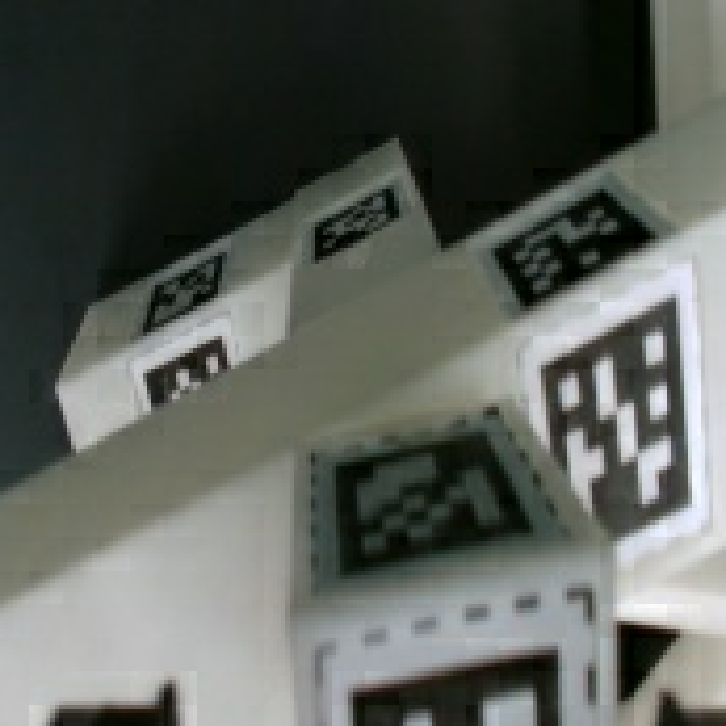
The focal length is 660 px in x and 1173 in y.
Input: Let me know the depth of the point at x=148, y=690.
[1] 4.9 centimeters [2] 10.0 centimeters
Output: [2]
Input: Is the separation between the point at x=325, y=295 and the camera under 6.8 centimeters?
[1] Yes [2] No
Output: [2]
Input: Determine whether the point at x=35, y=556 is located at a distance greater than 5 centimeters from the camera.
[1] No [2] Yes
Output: [2]
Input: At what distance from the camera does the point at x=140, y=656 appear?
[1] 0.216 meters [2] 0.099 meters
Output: [2]
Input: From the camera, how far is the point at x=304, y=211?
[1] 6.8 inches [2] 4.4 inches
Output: [1]
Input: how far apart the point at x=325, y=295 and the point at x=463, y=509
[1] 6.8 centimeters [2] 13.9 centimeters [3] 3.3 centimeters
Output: [1]
